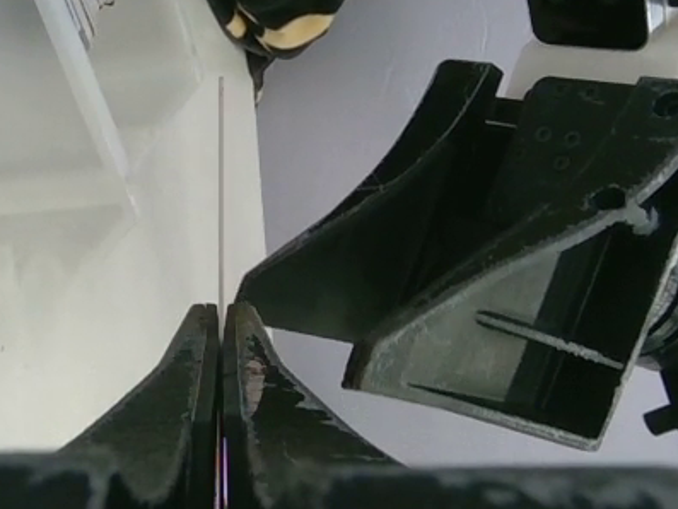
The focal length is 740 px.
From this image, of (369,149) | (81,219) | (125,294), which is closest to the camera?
(81,219)

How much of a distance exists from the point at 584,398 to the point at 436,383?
0.162ft

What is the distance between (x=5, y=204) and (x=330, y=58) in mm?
579

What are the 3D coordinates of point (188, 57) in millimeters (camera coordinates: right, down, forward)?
(-75, -98, 357)

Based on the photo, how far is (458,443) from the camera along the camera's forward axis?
0.828 metres

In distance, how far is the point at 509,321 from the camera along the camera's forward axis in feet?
0.634

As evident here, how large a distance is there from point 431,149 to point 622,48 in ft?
0.230

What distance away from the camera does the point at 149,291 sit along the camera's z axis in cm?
47.5

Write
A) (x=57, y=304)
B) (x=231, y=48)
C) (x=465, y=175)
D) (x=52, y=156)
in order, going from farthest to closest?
(x=231, y=48) → (x=57, y=304) → (x=52, y=156) → (x=465, y=175)

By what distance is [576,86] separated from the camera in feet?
0.775

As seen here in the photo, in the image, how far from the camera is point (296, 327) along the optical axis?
211 millimetres

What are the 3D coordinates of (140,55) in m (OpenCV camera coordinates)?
(-0.099, -0.100, 0.356)

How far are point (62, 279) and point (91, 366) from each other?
0.056 metres

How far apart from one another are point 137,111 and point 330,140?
1.499 ft

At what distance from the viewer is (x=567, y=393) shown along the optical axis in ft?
0.690

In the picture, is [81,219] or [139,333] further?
[139,333]

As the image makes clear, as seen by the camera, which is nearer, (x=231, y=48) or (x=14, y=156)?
(x=14, y=156)

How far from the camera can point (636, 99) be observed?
0.696 feet

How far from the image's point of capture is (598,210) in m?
0.195

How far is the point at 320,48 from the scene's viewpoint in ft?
2.689

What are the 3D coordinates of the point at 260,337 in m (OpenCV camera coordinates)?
(-0.013, 0.013, 0.121)

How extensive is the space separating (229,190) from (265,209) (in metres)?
0.167

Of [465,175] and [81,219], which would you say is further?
[81,219]
